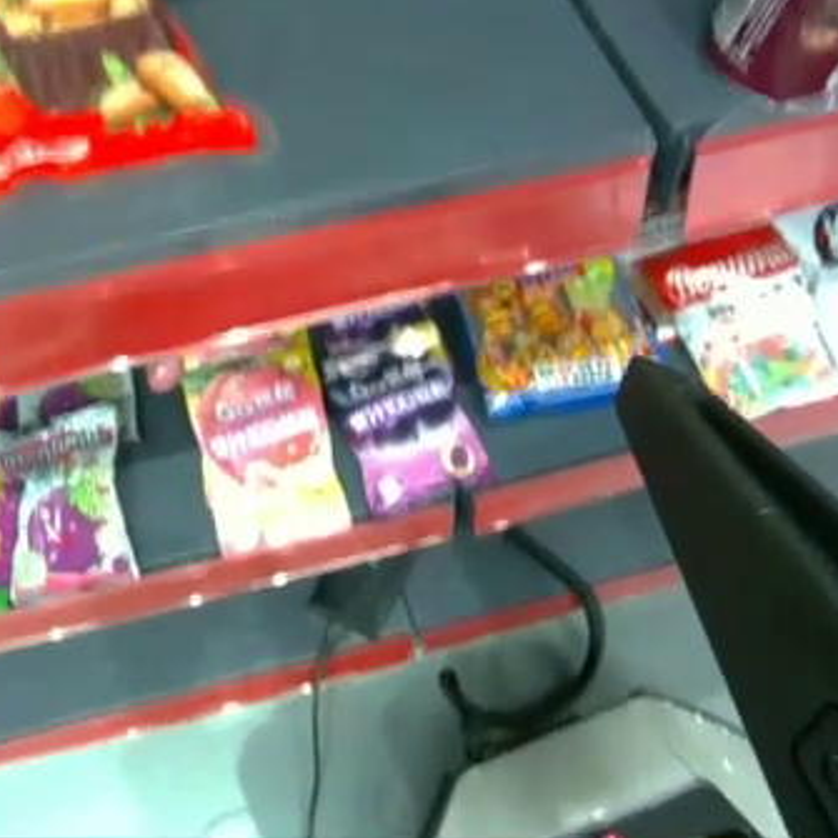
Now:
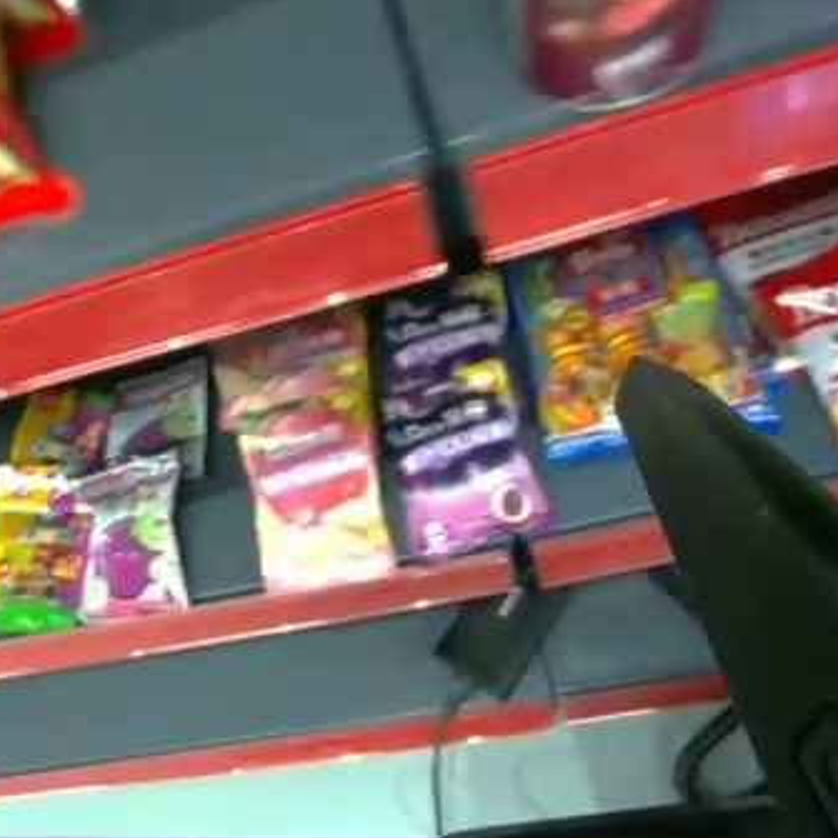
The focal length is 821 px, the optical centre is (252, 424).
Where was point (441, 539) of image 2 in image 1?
[396, 494]
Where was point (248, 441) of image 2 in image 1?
[195, 401]
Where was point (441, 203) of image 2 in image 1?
[653, 183]
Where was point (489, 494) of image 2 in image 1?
[438, 450]
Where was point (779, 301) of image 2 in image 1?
[667, 279]
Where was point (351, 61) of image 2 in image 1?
[535, 29]
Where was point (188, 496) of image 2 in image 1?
[128, 461]
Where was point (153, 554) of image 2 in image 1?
[97, 523]
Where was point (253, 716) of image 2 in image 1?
[131, 682]
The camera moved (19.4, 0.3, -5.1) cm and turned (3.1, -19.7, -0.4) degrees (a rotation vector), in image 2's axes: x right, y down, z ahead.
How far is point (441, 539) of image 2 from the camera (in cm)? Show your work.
Match in image 1: (396, 494)
Lens distortion: small
With the camera's turn undone = (396, 494) rotated by (-3.1, 19.7, 0.4) degrees = (721, 554)
Parallax in x = 721 − 441 = 280 px
Pixels from centre = 721 − 252 = 469 px
Depth = (focal length × move right − pixels from centre × move ahead) / parallax = (821 × 19.4 − 469 × (-5.1)) / 280 = (15927.4 − (-2391.9)) / 280 = 18319.3 / 280 = 65.4 cm
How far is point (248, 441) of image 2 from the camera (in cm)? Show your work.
Match in image 1: (195, 401)
Lens distortion: small
With the camera's turn undone = (195, 401) rotated by (-3.1, 19.7, 0.4) degrees = (483, 446)
Parallax in x = 483 − 248 = 235 px
Pixels from centre = 483 − 252 = 231 px
Depth = (focal length × move right − pixels from centre × move ahead) / parallax = (821 × 19.4 − 231 × (-5.1)) / 235 = (15927.4 − (-1178.1)) / 235 = 17105.5 / 235 = 72.8 cm
